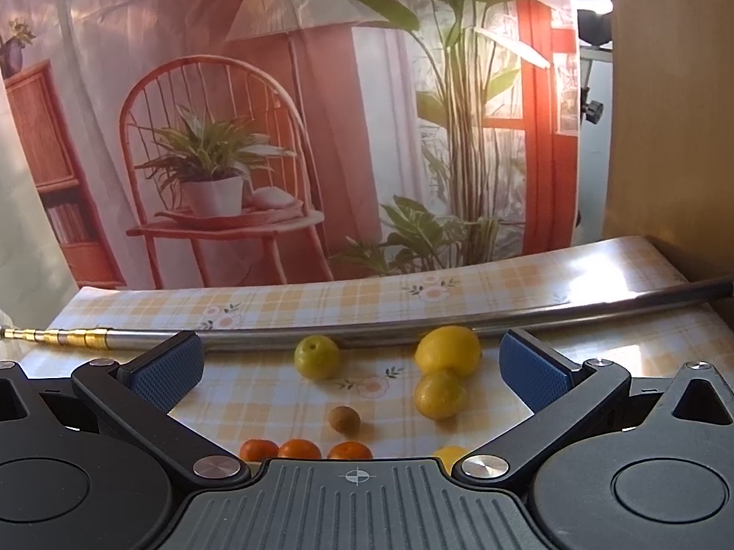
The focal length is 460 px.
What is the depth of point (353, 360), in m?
0.48
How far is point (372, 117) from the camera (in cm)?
79.1
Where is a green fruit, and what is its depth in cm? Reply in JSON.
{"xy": [316, 355], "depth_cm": 44.1}
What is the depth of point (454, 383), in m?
0.37
